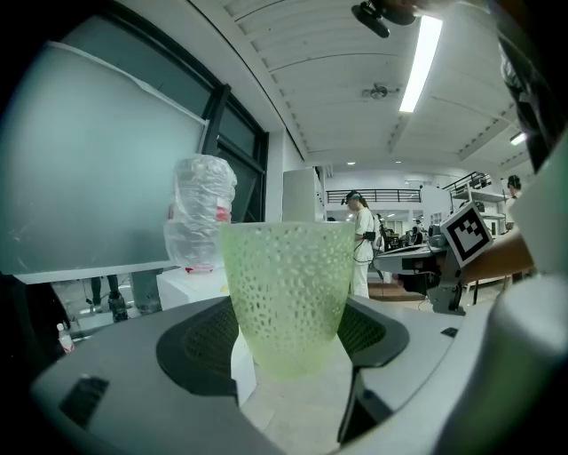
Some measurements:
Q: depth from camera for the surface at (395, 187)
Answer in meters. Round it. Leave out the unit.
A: 5.47
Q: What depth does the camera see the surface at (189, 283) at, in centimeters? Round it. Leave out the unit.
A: 39
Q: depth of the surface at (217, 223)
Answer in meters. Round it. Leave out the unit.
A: 0.48
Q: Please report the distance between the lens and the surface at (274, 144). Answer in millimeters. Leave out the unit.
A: 1820
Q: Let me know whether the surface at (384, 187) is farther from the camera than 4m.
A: yes
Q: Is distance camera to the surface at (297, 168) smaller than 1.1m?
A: no
